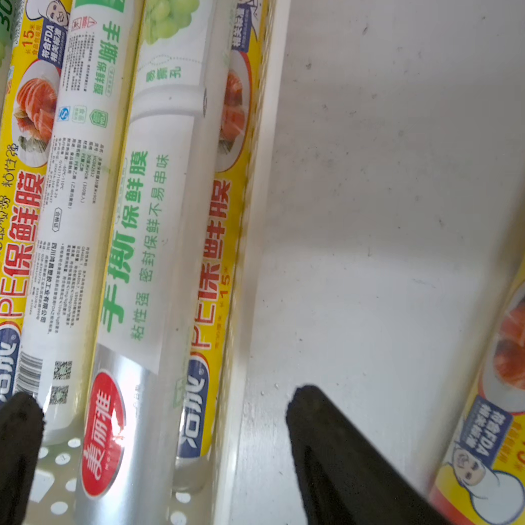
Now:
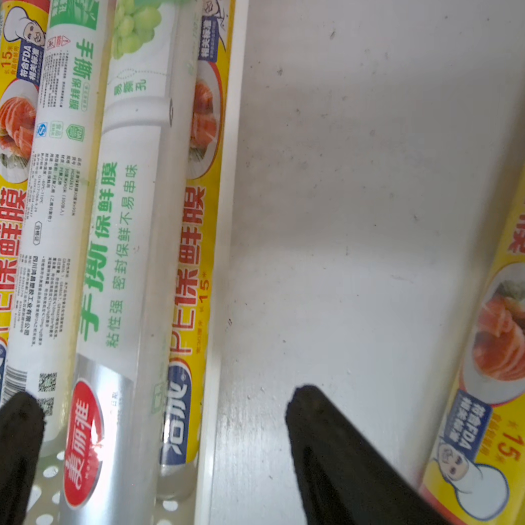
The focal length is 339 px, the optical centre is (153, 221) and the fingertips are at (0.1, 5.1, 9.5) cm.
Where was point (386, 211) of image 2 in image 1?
[411, 213]
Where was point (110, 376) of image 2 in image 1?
[132, 368]
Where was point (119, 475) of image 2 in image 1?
[139, 467]
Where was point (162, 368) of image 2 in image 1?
[184, 362]
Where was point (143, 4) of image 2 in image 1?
out of view
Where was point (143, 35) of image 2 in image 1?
[179, 20]
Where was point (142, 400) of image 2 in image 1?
[164, 393]
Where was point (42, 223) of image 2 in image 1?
[62, 209]
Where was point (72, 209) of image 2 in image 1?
[92, 197]
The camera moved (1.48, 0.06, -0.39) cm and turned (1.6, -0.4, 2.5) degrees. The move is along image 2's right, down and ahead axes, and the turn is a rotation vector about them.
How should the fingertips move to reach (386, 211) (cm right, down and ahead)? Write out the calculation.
In image 1: (411, 213)
Lens distortion: small
Corrected for the turn = (411, 213) rotated by (-1.6, 0.4, -2.5) degrees = (414, 211)
Shift in x = 414 - 386 = 28 px
Pixels from centre = 414 - 153 = 261 px
Depth = (focal length · move right - pixels from centre · move ahead) / shift = (339 · 1.48 - 261 · (-0.39)) / 28 = (501.72 - (-101.79)) / 28 = 603.51 / 28 = 21.6 cm
Right of the camera = (x - centre x) · depth / focal length = (386 - 153) · 21.6 / 339 = 14.8 cm
Down from the camera = (y - centre y) · depth / focal length = (211 - 221) · 21.6 / 339 = -0.6 cm
From the fingertips = (right, down, depth) - fingertips = (14.8, -0.6, 21.6) - (0.1, 5.1, 9.5) = (14.7, -5.7, 12.1) cm
Would the fingertips close on that exact spot? no
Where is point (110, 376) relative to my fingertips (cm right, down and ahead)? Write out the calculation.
In image 1: (132, 368)
Lens distortion: small
Corrected for the turn = (132, 368) rotated by (-1.6, 0.4, -2.5) degrees = (141, 380)
Shift in x = 141 - 110 = 31 px
Pixels from centre = 141 - 153 = -12 px
Depth = (focal length · move right - pixels from centre · move ahead) / shift = (339 · 1.48 - (-12) · (-0.39)) / 31 = (501.72 - 4.68) / 31 = 497.04 / 31 = 16.0 cm
Right of the camera ≈ -2.0 cm
Down from the camera ≈ 6.9 cm
From the fingertips = (right, down, depth) - fingertips = (-2.0, 6.9, 16.0) - (0.1, 5.1, 9.5) = (-2.1, 1.8, 6.5) cm
Would the fingertips close on that exact spot? no
